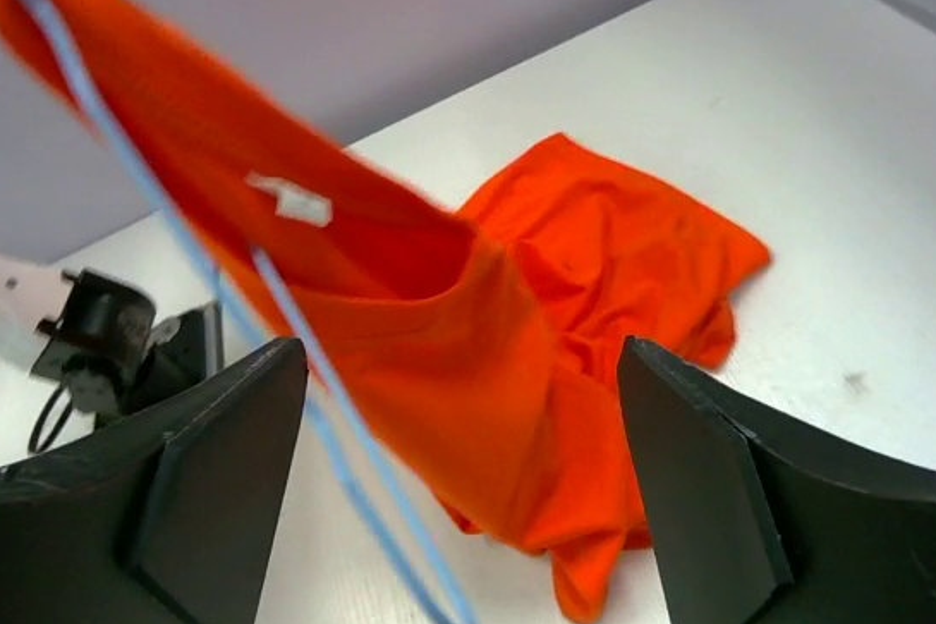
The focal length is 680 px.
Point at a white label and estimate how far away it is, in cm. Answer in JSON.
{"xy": [289, 201], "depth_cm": 25.4}
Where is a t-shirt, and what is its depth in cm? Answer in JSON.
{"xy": [603, 277], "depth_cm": 52.3}
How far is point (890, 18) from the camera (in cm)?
62.0
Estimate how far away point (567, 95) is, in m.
0.70
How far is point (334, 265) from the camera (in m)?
0.27
